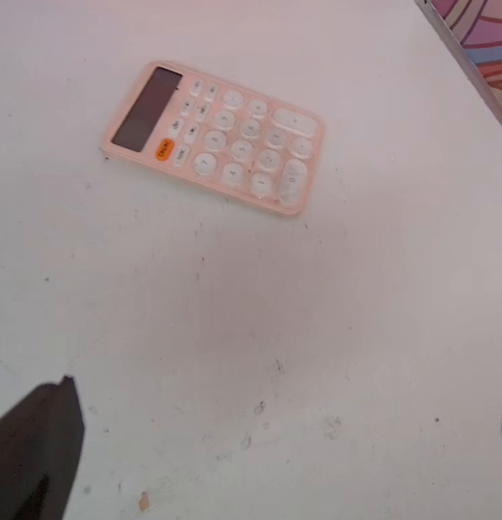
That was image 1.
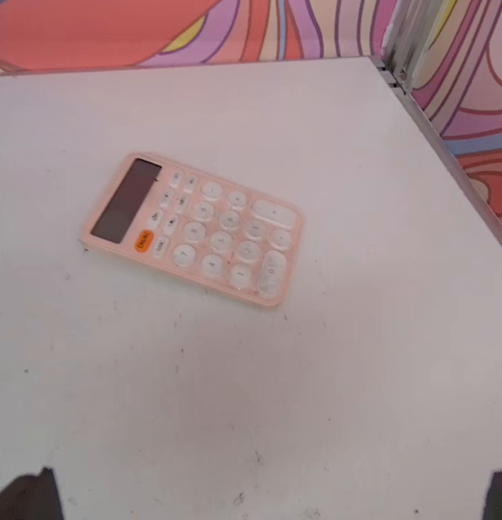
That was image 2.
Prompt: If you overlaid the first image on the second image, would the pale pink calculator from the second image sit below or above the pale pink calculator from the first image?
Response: below

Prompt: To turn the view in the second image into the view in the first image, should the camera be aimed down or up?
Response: down

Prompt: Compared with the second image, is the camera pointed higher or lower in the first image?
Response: lower

